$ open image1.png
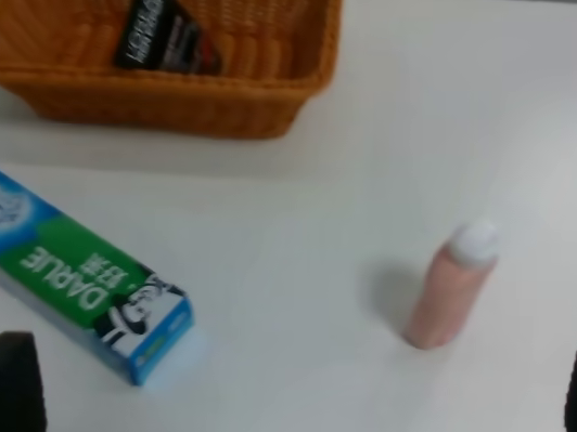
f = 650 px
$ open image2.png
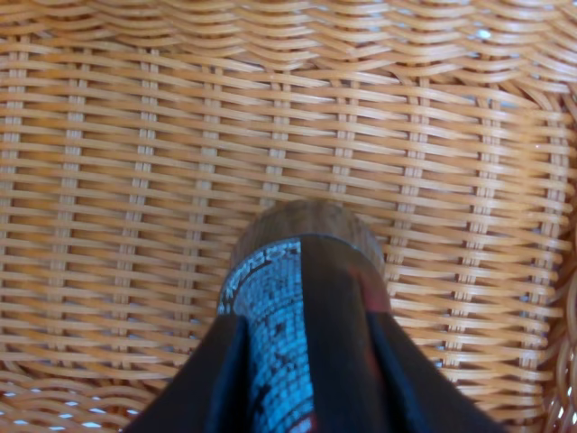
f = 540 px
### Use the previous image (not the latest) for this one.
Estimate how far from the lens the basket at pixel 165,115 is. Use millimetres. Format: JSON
{"result_mm": 551}

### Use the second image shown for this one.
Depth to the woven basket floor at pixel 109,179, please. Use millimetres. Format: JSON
{"result_mm": 182}

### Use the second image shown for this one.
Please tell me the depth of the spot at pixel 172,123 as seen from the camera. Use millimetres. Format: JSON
{"result_mm": 180}

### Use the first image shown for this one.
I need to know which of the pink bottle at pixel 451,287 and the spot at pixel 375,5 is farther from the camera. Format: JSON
{"result": "spot at pixel 375,5"}

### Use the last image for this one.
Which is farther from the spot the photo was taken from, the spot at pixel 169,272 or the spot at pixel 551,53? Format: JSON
{"result": "spot at pixel 169,272"}

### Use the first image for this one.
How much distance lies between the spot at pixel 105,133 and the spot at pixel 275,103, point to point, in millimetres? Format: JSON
{"result_mm": 169}

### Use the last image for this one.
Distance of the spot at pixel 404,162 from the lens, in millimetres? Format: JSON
{"result_mm": 173}

